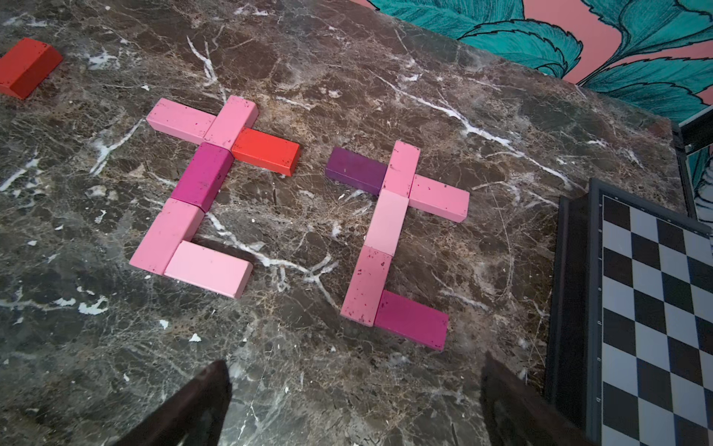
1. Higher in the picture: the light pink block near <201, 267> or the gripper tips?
The light pink block near <201, 267>.
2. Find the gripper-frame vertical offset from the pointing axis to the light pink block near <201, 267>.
Down by 30 millimeters.
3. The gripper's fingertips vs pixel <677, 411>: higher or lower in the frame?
Higher.
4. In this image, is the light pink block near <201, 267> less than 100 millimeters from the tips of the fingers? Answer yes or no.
No.
